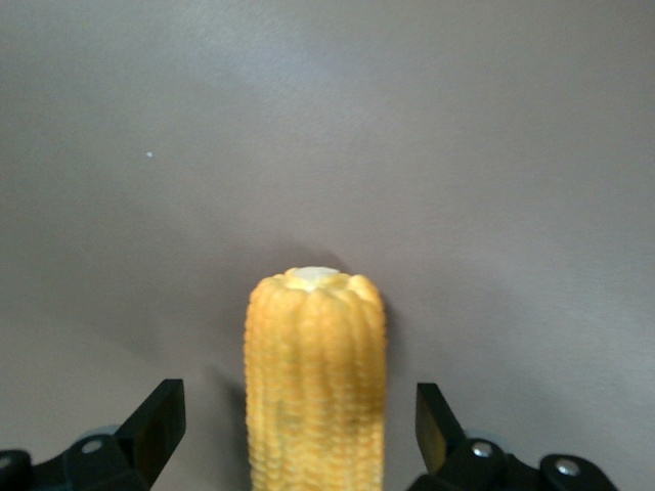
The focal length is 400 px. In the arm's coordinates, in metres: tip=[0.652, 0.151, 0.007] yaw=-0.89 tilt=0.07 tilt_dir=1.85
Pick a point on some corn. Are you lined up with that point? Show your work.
Corn: pixel (315, 380)
Going straight down, the gripper lands at: (303, 391)
Error right in the image ≈ 0.009 m
Error up in the image ≈ 0.020 m
Image right, in the arm's axes = (cos(yaw), sin(yaw)) = (cos(-0.89), sin(-0.89)) = (0.629, -0.777)
Image up, in the arm's axes = (-sin(yaw), cos(yaw)) = (0.777, 0.629)
Move = error right × image right + error up × image up = 0.009 × (0.629, -0.777) + 0.020 × (0.777, 0.629) = (0.021, 0.006) m
Target = tip + move = (0.652, 0.151) + (0.021, 0.006) = (0.673, 0.157) m
Length of the move = √(0.021² + 0.006²) = 0.022 m
Lined up (within 0.02 m)? 0.022 ≥ 0.02, so no
